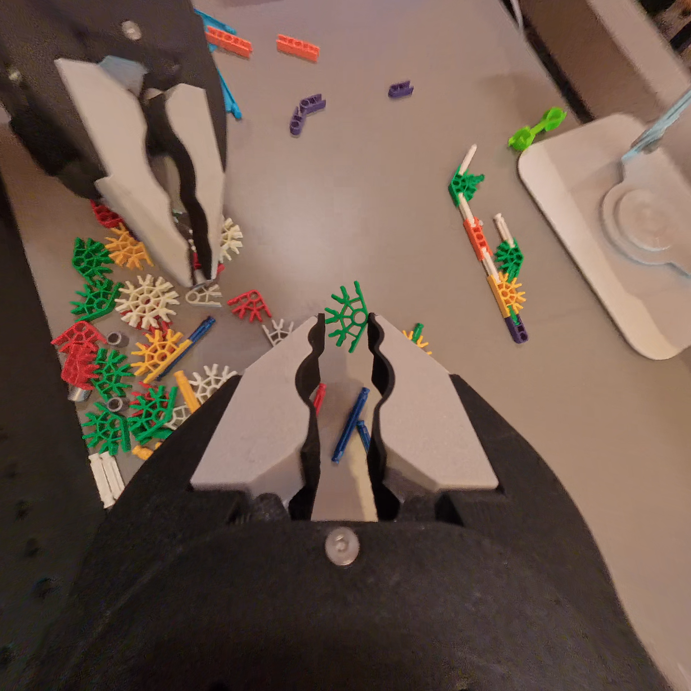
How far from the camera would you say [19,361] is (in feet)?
0.575

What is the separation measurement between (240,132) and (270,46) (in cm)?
9.9

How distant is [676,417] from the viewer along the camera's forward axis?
0.241 metres

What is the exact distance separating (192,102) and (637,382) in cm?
37.7

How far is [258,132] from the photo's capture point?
247 mm

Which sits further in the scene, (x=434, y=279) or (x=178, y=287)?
(x=434, y=279)

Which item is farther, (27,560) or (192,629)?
(27,560)

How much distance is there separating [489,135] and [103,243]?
0.347 m

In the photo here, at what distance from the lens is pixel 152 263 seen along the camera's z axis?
0.691ft

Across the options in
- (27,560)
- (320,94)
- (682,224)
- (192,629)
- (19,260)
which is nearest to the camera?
(192,629)

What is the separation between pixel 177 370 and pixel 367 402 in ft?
0.444

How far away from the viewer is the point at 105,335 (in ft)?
0.655

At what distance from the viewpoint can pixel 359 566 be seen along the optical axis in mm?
47

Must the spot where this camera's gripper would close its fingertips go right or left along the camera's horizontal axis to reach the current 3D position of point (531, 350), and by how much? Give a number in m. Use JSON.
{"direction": "right", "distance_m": 0.153}

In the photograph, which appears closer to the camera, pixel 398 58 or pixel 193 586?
pixel 193 586

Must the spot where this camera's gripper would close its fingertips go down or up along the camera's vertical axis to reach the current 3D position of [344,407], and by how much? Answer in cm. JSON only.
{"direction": "down", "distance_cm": 6.0}

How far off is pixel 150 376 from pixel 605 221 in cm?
39.4

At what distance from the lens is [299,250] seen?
23.1cm

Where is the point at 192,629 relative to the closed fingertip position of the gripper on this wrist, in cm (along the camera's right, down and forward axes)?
(-2.2, 5.5, -11.2)

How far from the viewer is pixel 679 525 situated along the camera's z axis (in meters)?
0.222

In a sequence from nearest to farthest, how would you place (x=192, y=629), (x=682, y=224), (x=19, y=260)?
(x=192, y=629) → (x=19, y=260) → (x=682, y=224)

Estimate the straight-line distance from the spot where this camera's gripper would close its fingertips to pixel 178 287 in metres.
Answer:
0.139

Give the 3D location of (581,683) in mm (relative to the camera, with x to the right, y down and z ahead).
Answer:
(30, 43, 37)

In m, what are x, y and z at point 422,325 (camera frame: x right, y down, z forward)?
(0.060, -0.016, 0.226)

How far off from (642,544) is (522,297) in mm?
203

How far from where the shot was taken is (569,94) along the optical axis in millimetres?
309

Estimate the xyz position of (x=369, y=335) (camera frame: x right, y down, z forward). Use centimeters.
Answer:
(1.1, -0.5, 13.0)
